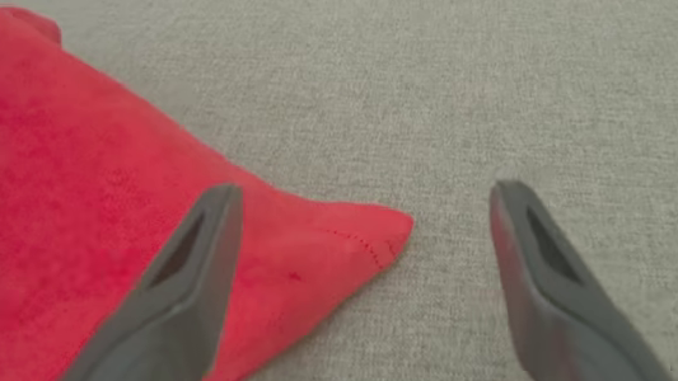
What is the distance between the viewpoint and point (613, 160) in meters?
0.19

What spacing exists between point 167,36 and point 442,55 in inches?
4.99

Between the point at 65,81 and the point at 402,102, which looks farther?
the point at 402,102

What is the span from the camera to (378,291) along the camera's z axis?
0.553ft

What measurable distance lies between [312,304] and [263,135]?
8.0cm

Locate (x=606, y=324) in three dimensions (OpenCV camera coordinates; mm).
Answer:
(34, 17, 76)

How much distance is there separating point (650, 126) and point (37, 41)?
19.6cm

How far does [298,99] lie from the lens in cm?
23.5

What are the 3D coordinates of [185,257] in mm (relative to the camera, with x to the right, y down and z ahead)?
(-23, 10, 97)

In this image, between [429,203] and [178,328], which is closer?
[178,328]

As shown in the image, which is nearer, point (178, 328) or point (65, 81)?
point (178, 328)

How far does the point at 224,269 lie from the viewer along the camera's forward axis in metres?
0.10

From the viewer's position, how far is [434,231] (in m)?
0.18

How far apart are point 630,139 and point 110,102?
16.4 centimetres

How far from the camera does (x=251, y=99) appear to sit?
23.9 centimetres

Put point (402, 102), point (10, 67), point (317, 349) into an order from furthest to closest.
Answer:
1. point (402, 102)
2. point (10, 67)
3. point (317, 349)

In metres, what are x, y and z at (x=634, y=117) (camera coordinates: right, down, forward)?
(0.102, -0.025, 0.206)

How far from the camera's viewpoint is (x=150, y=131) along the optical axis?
7.20 inches

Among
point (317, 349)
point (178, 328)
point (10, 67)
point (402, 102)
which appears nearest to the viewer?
point (178, 328)

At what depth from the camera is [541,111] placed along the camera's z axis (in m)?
0.21

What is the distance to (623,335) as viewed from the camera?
0.243ft

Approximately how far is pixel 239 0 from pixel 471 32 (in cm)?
12.2
